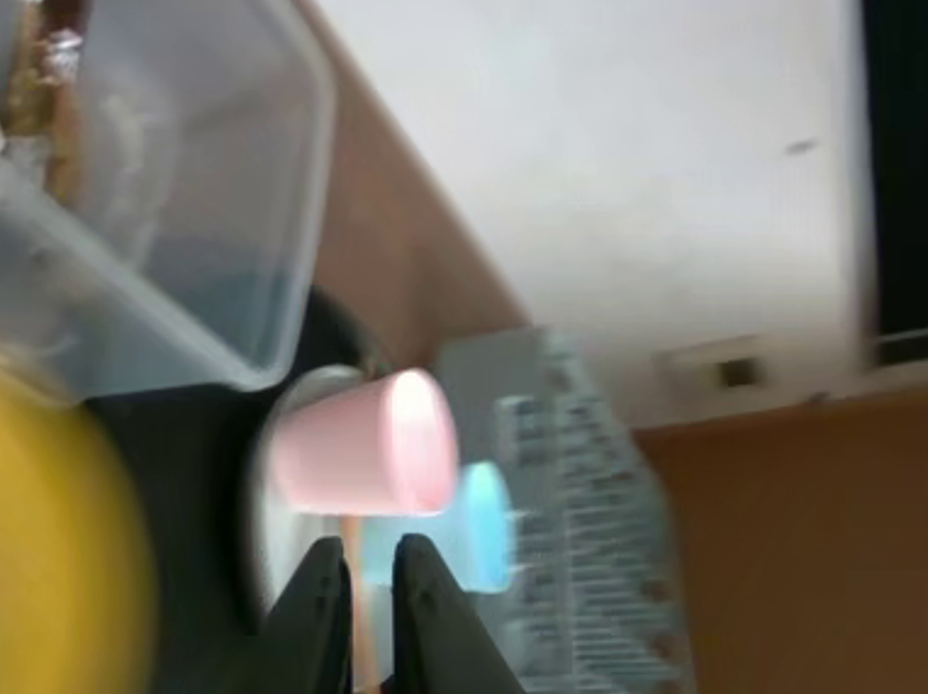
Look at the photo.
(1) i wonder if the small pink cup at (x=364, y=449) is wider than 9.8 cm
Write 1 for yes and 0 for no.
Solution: 0
